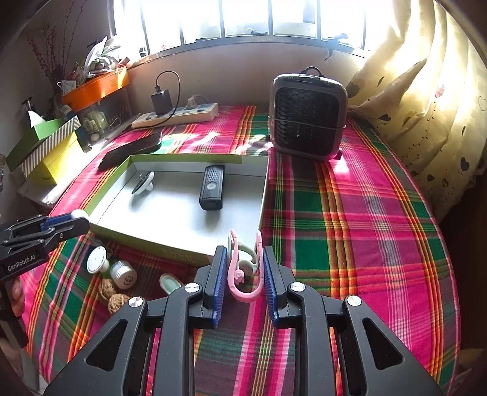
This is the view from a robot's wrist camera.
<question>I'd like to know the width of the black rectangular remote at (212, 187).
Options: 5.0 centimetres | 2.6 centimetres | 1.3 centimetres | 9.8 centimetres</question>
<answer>2.6 centimetres</answer>
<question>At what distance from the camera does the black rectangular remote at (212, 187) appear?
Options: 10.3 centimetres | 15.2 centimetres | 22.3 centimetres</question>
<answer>22.3 centimetres</answer>
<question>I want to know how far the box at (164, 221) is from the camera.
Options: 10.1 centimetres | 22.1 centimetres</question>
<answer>22.1 centimetres</answer>
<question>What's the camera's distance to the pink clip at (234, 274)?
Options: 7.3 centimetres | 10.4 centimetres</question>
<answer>10.4 centimetres</answer>
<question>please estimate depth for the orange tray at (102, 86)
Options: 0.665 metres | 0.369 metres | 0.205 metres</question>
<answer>0.369 metres</answer>
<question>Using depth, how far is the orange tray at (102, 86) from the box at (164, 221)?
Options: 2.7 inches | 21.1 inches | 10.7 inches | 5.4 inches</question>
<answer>21.1 inches</answer>
